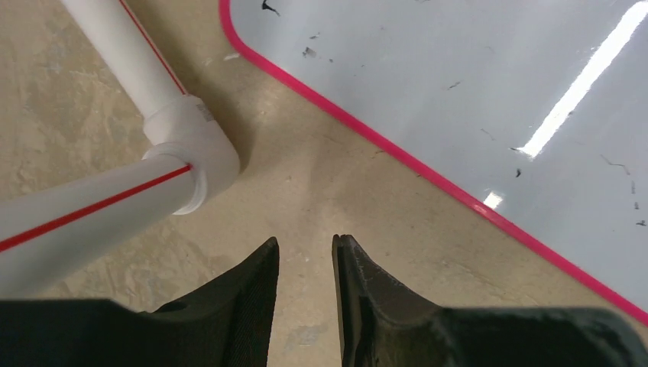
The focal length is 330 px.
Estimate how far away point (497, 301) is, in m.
0.19
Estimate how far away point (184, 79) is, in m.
0.18
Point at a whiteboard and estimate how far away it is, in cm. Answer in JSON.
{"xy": [494, 88], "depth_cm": 15.3}
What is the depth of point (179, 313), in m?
0.07
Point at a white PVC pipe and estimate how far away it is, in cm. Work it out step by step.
Position in the image: (104, 17)
Edge pixels: (105, 60), (145, 31)
Size in pixels = sqrt((145 - 105)^2 + (60 - 31)^2) = 49 px
Real size: about 2.3 cm
Distance from the camera = focal length * real size / size in pixels = 330 * 2.3 / 49 = 15.5 cm
